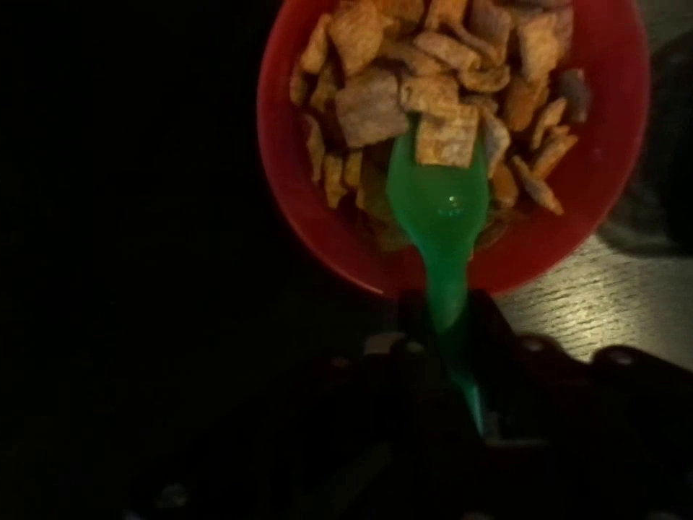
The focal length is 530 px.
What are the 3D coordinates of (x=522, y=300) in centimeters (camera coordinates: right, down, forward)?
(7.7, 1.8, 23.1)

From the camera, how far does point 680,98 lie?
0.208 metres

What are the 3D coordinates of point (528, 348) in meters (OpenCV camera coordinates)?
(0.043, 0.021, 0.126)

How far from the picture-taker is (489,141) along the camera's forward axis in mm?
164

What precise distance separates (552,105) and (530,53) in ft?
0.069

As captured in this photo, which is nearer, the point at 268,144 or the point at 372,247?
the point at 268,144

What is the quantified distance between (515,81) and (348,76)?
53mm

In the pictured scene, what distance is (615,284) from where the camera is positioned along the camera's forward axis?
0.231m

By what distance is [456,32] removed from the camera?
6.29 inches

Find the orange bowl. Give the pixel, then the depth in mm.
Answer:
(611, 155), 172 mm

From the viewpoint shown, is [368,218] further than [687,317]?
No

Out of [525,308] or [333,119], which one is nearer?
[333,119]

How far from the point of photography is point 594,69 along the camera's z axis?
170 millimetres

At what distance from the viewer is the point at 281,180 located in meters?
0.166

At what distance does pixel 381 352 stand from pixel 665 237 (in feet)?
0.520

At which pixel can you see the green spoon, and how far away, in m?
(437,198), 0.156 m

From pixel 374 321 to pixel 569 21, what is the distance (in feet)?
0.437

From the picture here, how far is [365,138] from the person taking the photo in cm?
16.3

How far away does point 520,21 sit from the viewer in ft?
0.520
